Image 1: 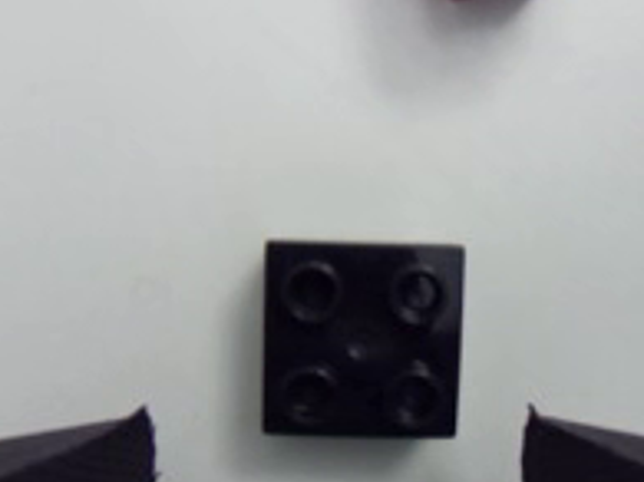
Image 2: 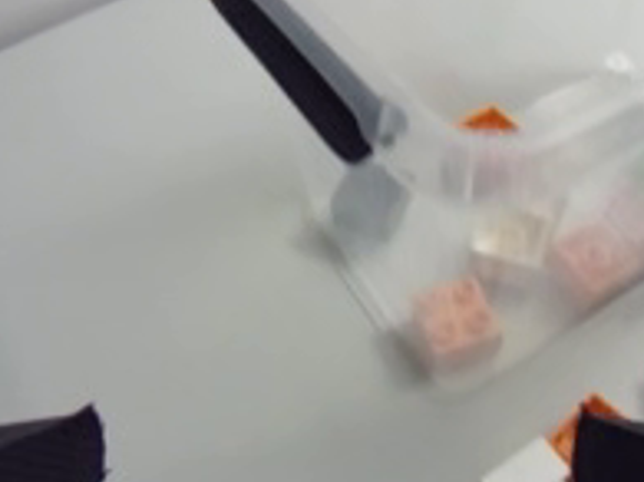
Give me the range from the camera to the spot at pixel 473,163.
171 mm.
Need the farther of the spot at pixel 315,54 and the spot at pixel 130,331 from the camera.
The spot at pixel 130,331.
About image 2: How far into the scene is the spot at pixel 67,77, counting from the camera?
491 mm.
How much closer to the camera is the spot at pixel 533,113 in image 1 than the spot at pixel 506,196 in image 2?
40 mm.
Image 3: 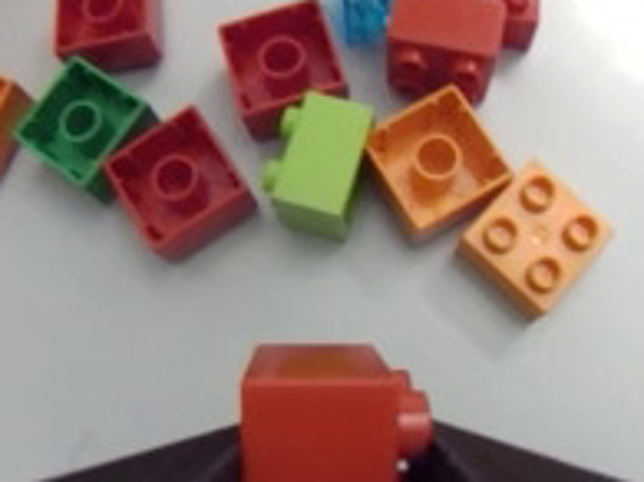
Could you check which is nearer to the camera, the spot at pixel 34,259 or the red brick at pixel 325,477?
The red brick at pixel 325,477.
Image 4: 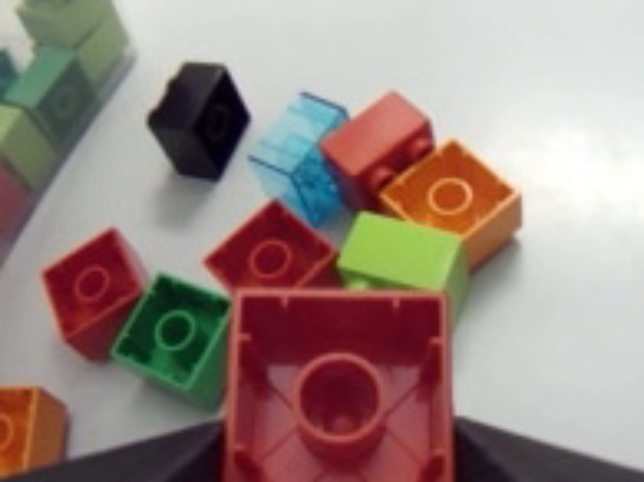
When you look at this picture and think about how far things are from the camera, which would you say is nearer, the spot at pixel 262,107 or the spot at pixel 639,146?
The spot at pixel 639,146.
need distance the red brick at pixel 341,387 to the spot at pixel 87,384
170 mm.
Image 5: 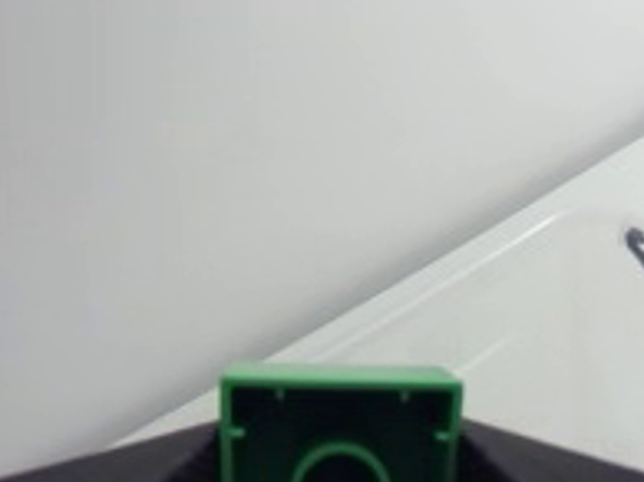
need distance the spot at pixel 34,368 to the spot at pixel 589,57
572 mm.
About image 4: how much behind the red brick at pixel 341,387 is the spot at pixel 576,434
97 mm.
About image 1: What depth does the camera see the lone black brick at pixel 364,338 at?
117 mm.
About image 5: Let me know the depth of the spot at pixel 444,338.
306 mm.
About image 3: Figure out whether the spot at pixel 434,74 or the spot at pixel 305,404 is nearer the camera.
The spot at pixel 305,404.
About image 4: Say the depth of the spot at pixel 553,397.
206 mm.
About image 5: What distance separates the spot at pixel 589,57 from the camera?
689 mm.
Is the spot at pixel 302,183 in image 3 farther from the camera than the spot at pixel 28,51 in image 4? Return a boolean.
False
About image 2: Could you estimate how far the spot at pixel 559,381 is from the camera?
323 mm.
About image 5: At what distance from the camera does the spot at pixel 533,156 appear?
690 mm.
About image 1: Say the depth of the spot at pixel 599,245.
134 mm.
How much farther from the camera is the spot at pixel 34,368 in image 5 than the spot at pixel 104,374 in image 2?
157 mm.
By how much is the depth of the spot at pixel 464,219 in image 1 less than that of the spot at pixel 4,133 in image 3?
90 mm.
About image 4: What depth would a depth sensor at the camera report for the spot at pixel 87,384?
246 mm.
